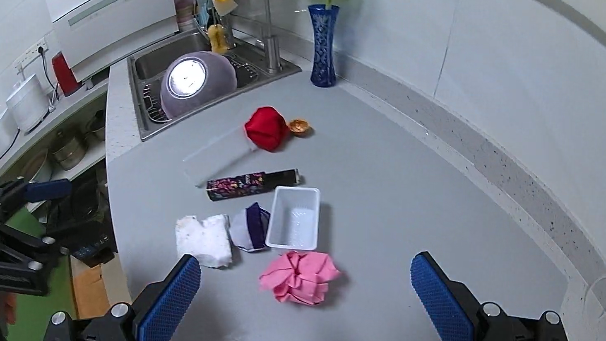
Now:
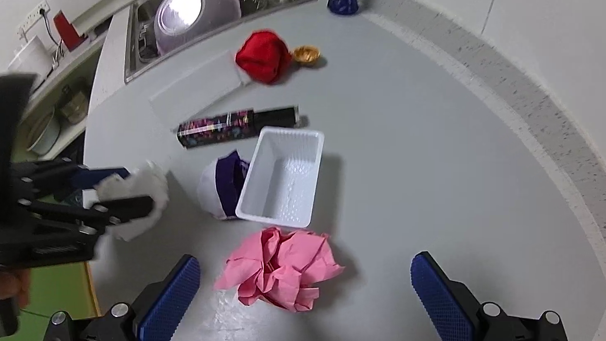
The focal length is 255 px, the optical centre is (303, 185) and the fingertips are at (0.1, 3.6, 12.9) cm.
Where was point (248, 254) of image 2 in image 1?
[280, 267]
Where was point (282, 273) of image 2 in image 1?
[304, 275]
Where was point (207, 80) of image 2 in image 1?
[226, 148]
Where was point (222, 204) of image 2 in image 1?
[252, 240]
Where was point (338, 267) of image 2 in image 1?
[338, 271]
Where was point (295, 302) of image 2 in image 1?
[313, 294]
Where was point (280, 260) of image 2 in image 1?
[300, 269]
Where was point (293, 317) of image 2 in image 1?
[303, 316]
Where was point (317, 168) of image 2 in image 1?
[317, 213]
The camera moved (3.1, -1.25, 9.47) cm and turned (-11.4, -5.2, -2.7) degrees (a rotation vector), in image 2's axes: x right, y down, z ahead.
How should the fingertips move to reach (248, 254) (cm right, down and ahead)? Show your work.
In image 1: (280, 267)
Lens distortion: small
With the camera's turn undone = (280, 267) rotated by (11.4, 5.2, 2.7) degrees = (301, 213)
Shift in x = 301 − 248 = 53 px
Pixels from centre = 301 − 303 = -2 px
Depth = (focal length × move right − pixels from centre × move ahead) / shift = (255 × 3.1 − (-2) × 9.47) / 53 = (790.5 − (-18.94)) / 53 = 809.44 / 53 = 15.3 cm
Right of the camera ≈ -3.5 cm
Down from the camera ≈ 4.3 cm
From the fingertips = (right, down, depth) − fingertips = (-3.5, 4.3, 15.3) − (0.1, 3.6, 12.9) = (-3.6, 0.7, 2.4) cm
Would closing now pinch that exact spot? no
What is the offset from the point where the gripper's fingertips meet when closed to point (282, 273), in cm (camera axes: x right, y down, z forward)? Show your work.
In image 1: (304, 275)
Lens distortion: small
With the camera's turn undone = (304, 275) rotated by (11.4, 5.2, 2.7) degrees = (324, 222)
Shift in y = 222 − 273 = -51 px
Pixels from centre = 222 − 185 = 37 px
Depth = (focal length × move down − pixels from centre × move ahead) / shift = (255 × (-1.25) − 37 × 9.47) / (-51) = (-318.75 − 350.39) / (-51) = -669.14 / (-51) = 13.1 cm
Right of the camera ≈ -1.2 cm
Down from the camera ≈ 4.7 cm
From the fingertips = (right, down, depth) − fingertips = (-1.2, 4.7, 13.1) − (0.1, 3.6, 12.9) = (-1.3, 1.1, 0.2) cm
Would closing now pinch that exact spot? maybe
